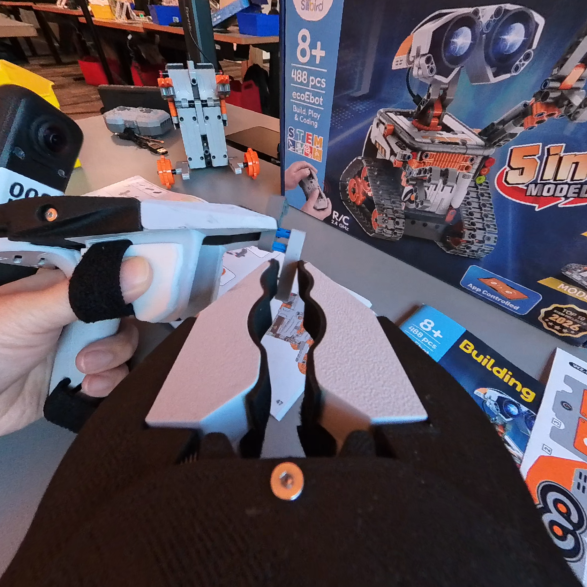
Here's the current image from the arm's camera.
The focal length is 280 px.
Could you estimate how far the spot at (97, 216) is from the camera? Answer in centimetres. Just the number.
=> 12.7
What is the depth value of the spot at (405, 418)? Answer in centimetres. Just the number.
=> 6.6
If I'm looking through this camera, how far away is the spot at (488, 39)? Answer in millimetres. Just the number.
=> 157
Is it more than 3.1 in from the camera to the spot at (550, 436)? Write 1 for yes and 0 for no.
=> 1
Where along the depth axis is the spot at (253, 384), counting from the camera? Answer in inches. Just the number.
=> 2.9
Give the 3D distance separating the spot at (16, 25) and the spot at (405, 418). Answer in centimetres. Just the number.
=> 181.9
